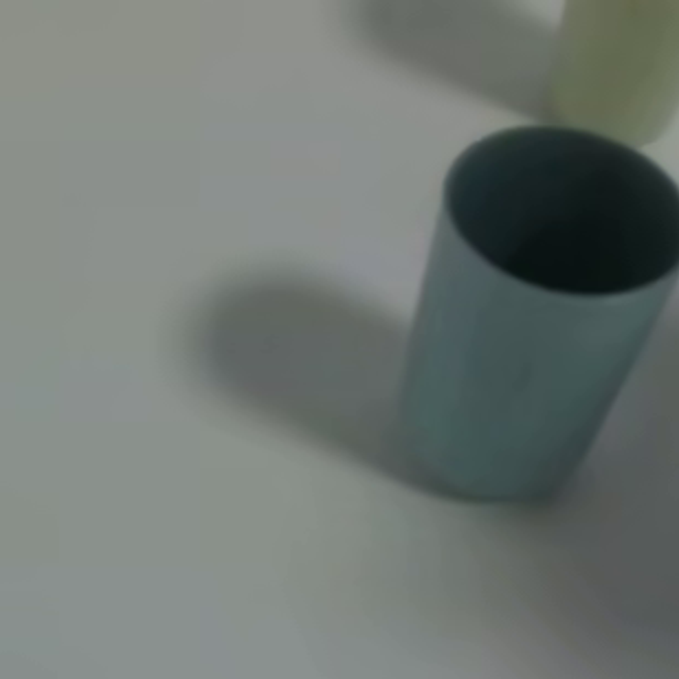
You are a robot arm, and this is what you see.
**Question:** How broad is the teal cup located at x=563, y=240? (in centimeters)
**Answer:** 6.2 centimeters

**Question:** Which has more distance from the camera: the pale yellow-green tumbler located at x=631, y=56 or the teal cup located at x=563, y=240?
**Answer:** the pale yellow-green tumbler

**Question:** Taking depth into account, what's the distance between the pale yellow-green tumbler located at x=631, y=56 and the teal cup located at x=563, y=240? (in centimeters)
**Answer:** 14.3 centimeters

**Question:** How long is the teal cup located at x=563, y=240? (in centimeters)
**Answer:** 10.9 centimeters

